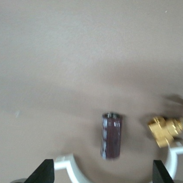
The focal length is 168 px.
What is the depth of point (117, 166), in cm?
27.0
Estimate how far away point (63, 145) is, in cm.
27.0
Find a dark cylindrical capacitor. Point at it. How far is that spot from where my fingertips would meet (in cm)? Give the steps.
Where the fingertips would meet: at (103, 169), depth ≈ 16.4 cm
Dark cylindrical capacitor: at (111, 135), depth ≈ 23.0 cm
Forward = object depth − fingertip depth = 23.0 − 16.4 = 6.6 cm
Right of the fingertips ≈ 0.7 cm
Down from the fingertips ≈ -2.1 cm
Straight-line distance = √(forward² + right² + down²) = √(6.6² + 0.7² + (-2.1)²) = 7.0 cm
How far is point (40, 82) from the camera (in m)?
0.249
